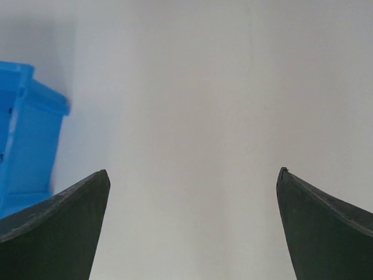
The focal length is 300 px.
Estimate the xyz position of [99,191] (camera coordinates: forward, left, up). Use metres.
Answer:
(0.134, 0.039, -0.023)

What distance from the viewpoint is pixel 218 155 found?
0.438 m

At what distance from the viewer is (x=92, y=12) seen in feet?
1.632

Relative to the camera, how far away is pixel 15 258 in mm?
71

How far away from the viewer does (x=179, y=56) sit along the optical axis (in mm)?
467

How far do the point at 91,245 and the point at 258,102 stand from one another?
1.197 feet

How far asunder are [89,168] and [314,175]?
336 millimetres

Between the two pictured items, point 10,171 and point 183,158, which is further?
point 183,158

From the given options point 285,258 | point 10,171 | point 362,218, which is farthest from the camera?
point 285,258

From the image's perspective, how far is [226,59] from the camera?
458mm

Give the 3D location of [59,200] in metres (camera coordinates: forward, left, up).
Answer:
(0.102, 0.044, -0.021)

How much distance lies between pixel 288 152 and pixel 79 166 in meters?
0.316

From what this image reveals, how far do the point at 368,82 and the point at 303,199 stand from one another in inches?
15.93

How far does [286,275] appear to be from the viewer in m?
0.405

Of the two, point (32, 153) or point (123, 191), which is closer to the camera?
point (32, 153)

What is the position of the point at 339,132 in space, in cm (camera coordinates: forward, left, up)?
(42.3, -22.3, 1.1)

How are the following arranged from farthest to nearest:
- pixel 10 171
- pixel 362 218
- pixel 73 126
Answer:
pixel 73 126, pixel 10 171, pixel 362 218

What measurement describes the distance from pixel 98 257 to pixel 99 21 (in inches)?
14.72

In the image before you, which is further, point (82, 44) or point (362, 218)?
point (82, 44)

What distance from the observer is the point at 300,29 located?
451 mm

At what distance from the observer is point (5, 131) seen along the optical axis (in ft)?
1.596

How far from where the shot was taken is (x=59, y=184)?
0.462 m

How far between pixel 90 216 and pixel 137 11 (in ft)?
1.448
